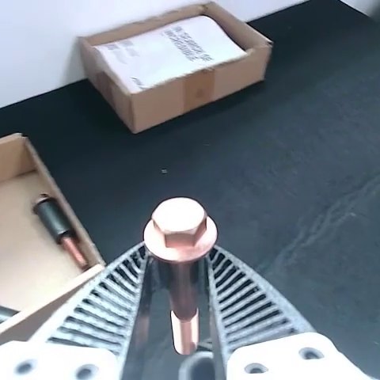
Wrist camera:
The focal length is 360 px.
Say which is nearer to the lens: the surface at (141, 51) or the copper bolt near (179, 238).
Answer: copper bolt near (179, 238)
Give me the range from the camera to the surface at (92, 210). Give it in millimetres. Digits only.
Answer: 351
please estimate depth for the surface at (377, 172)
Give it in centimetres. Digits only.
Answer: 37.8
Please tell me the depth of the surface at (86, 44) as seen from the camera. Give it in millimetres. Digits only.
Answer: 409
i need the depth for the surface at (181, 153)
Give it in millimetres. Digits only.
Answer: 396
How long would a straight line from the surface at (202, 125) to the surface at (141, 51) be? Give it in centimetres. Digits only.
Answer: 11.3
